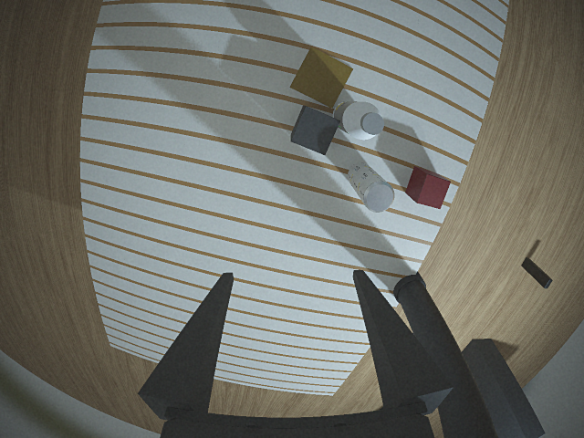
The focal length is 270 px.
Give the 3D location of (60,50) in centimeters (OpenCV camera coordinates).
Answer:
(-126.4, -92.0, 87.1)

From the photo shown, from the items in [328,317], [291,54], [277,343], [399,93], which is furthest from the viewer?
[277,343]

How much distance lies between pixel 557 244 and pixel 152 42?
2698 mm

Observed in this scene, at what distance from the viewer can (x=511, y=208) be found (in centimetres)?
128.7

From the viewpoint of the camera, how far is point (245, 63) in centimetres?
43.5

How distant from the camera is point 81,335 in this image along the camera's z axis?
1791 mm

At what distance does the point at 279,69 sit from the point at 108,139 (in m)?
0.400

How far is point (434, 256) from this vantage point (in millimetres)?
1416

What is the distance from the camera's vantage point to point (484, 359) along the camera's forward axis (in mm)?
1568

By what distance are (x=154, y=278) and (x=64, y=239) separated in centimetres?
137.6

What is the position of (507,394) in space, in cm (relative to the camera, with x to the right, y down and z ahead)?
(160.4, 130.5, 123.2)

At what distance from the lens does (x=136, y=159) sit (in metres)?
0.507

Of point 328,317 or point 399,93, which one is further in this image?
point 328,317

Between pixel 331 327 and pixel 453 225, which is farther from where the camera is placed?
pixel 453 225

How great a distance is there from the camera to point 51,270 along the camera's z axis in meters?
1.479

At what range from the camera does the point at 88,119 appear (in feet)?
1.513

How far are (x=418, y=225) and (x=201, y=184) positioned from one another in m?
0.492

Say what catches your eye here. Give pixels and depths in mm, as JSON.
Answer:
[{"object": "can", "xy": [370, 187], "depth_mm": 401}, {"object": "box", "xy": [314, 130], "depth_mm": 410}, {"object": "tile", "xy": [321, 78], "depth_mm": 444}, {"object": "bottle", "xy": [358, 119], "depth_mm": 347}, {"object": "cube", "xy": [427, 187], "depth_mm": 474}]
